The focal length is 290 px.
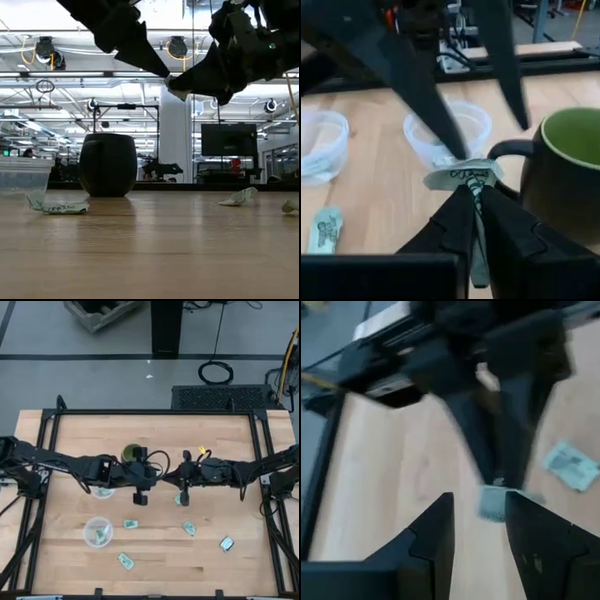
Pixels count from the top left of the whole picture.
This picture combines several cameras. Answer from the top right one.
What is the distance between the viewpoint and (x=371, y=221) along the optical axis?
0.967ft

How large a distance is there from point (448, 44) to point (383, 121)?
228 millimetres

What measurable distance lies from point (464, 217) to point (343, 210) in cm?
26.5

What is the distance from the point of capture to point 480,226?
0.308 ft

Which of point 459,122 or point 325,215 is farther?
point 459,122

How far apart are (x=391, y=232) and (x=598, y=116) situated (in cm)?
22.2

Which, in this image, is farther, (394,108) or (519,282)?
(394,108)

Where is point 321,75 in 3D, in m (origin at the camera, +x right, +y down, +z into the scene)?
(-0.073, -0.042, 0.159)

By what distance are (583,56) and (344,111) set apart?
48.2 centimetres

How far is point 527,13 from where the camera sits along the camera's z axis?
11.015ft

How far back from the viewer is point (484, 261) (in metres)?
0.091

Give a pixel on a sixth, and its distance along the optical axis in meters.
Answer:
[462,174], 0.110 meters

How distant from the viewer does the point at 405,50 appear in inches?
4.35

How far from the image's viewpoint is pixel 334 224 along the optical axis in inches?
11.26

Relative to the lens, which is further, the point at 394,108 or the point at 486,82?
the point at 486,82

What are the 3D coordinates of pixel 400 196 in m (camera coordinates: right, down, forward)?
(-0.056, 0.053, 0.321)

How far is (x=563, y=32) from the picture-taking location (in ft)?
10.262

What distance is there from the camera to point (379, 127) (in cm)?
43.7
